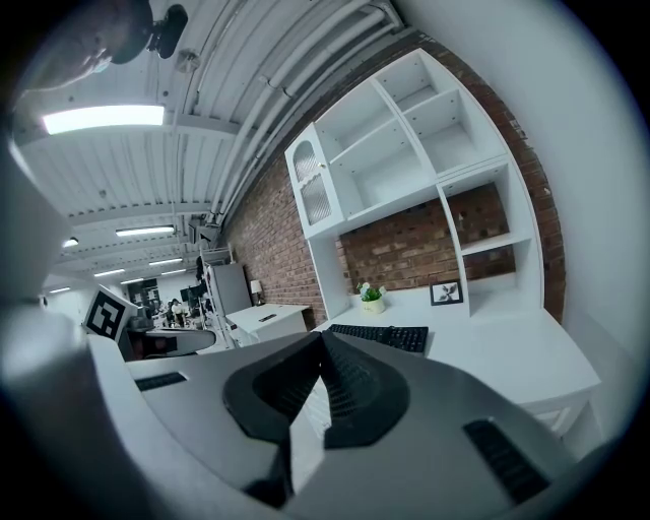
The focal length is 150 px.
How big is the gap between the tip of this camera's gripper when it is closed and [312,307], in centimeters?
143.8

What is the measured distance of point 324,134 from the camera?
2.598ft

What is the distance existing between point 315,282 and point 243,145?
1.83m

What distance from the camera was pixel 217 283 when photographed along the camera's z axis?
221.9cm

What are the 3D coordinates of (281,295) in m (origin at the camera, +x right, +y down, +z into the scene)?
(-0.531, 0.466, 1.855)

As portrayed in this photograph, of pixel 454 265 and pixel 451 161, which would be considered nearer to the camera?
pixel 451 161

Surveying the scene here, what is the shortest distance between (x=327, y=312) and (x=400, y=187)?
818 millimetres

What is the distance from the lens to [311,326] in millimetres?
1504

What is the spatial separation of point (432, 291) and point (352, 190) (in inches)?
27.40

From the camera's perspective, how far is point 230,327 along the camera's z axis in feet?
6.00

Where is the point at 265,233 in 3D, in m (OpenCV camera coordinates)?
(-0.770, -0.325, 1.927)

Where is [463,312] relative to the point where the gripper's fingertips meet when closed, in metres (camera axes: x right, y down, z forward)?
(0.577, 0.170, 0.376)

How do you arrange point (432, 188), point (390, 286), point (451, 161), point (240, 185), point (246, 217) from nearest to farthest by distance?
point (432, 188) < point (451, 161) < point (390, 286) < point (240, 185) < point (246, 217)

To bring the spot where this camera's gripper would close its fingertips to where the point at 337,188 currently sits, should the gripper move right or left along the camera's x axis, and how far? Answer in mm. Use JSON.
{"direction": "right", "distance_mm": 74}

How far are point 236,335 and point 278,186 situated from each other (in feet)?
6.45

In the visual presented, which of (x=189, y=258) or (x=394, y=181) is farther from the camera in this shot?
(x=189, y=258)

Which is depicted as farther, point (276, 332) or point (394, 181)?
point (276, 332)

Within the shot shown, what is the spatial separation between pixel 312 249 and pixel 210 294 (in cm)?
272.0

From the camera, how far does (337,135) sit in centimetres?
85.5

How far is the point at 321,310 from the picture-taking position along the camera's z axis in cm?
139.1

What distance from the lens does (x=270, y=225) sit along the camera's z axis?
1817mm

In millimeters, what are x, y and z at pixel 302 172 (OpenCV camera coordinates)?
(-136, -525, 864)

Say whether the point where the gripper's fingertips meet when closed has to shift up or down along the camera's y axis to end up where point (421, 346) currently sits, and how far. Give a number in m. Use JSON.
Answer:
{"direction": "down", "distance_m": 0.212}

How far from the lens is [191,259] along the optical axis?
4260 millimetres

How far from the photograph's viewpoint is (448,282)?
24.59 inches

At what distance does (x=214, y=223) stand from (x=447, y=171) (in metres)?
3.90

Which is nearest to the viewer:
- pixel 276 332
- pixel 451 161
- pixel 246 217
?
pixel 451 161
